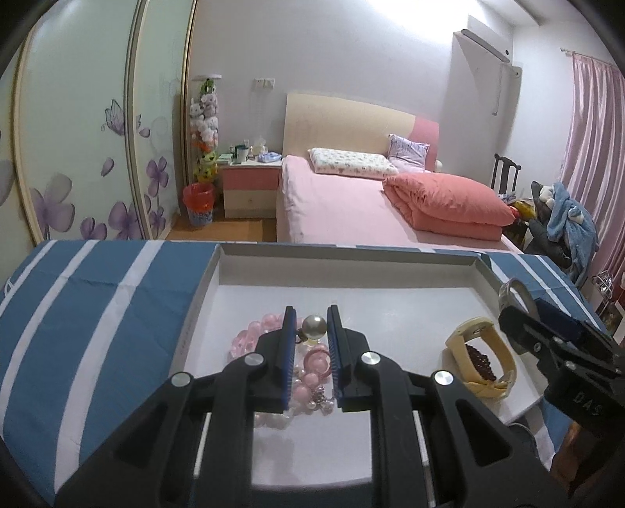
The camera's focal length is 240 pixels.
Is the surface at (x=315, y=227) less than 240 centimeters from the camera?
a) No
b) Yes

b)

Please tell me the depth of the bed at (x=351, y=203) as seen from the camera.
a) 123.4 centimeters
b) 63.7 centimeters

a)

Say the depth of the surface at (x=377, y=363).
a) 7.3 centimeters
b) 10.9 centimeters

a)

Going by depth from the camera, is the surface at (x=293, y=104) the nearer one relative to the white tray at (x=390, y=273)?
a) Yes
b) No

b)

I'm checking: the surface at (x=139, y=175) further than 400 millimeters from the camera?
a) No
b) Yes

b)

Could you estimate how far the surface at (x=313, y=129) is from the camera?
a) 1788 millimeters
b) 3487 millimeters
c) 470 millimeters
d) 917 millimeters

a)

